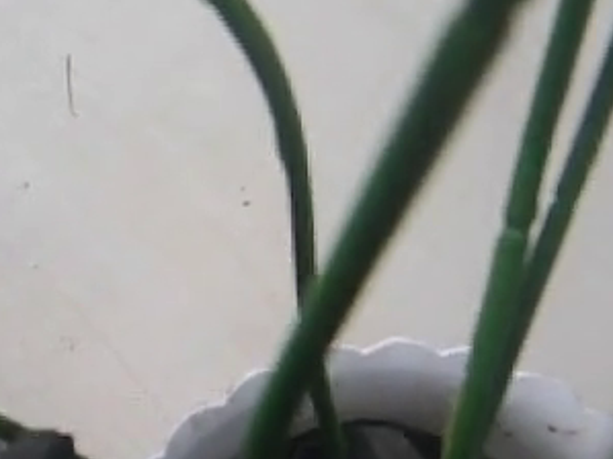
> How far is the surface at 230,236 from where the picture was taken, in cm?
29
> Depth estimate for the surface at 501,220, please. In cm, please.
30
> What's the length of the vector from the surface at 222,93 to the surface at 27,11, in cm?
6
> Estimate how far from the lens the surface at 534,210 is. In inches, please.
12
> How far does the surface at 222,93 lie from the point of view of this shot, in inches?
12
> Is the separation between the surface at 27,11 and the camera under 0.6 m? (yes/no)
yes
